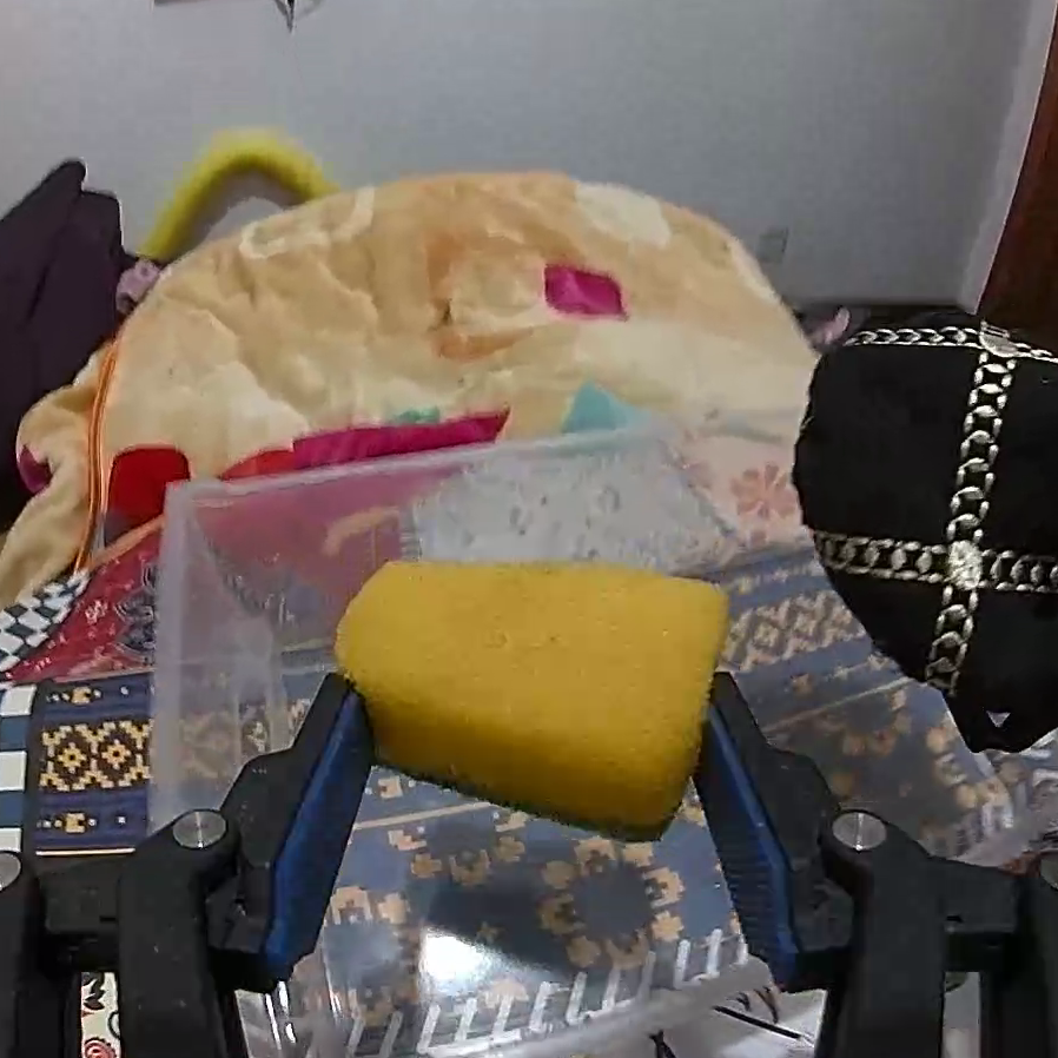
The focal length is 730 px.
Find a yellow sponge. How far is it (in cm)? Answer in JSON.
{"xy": [547, 690], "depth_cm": 10.4}
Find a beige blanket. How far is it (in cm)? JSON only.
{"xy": [403, 297], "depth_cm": 67.1}
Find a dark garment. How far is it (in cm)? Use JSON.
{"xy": [24, 308], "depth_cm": 58.7}
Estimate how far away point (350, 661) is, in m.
0.112
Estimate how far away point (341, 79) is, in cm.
120.1
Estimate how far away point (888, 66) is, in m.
1.465
